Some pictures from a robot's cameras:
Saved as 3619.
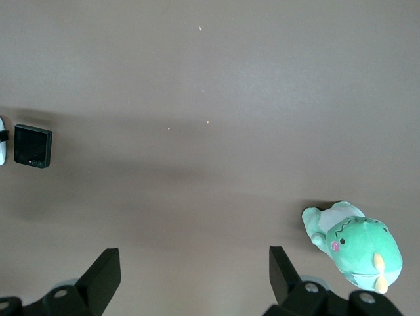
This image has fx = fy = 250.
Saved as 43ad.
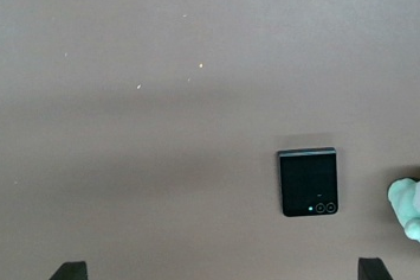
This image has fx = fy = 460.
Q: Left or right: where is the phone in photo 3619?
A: left
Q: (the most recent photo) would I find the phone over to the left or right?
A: right
